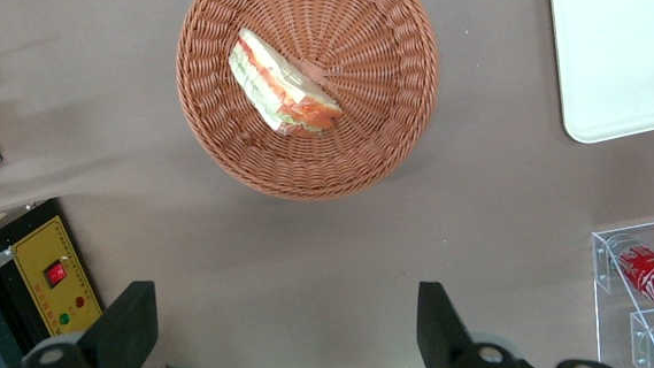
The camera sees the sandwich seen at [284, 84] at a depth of 17.4 inches.
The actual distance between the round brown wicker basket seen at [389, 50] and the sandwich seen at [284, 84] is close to 6.0 inches.
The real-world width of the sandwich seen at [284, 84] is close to 2.4 inches.
